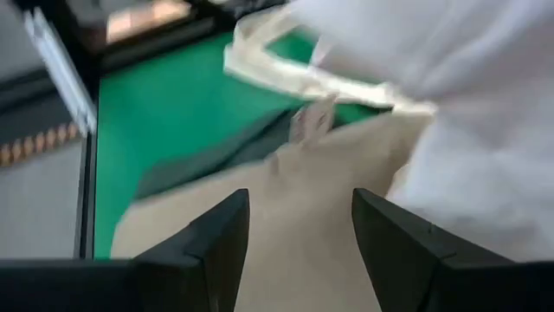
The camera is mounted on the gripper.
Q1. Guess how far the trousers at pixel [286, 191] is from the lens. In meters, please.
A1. 0.213 meters

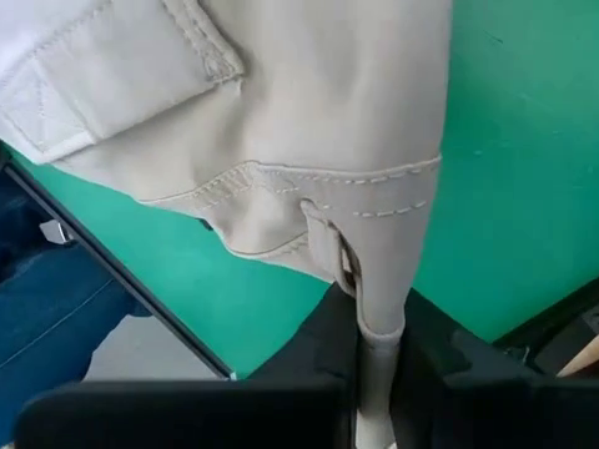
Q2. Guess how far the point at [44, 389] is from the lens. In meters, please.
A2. 0.662 meters

